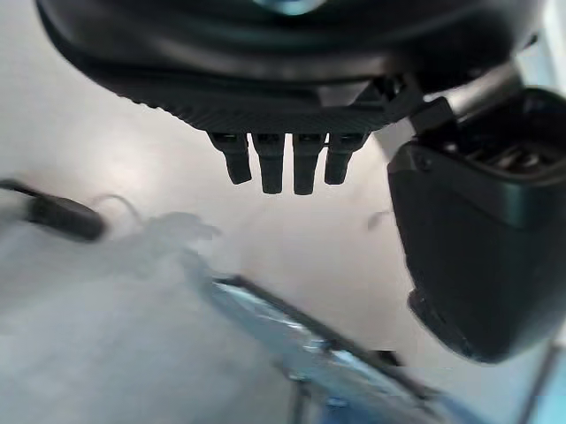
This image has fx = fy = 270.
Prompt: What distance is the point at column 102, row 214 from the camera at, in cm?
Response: Somewhere near 52.1 centimeters.

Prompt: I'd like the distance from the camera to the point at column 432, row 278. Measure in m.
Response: Around 0.075 meters.

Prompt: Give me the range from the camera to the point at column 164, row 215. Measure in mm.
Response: Estimated at 566 millimeters.

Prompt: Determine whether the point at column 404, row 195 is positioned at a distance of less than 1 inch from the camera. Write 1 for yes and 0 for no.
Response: 0

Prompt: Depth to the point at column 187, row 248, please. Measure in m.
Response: 0.583 meters from the camera.

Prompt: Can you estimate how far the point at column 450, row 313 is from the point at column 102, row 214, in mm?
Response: Best guess: 612 millimeters.

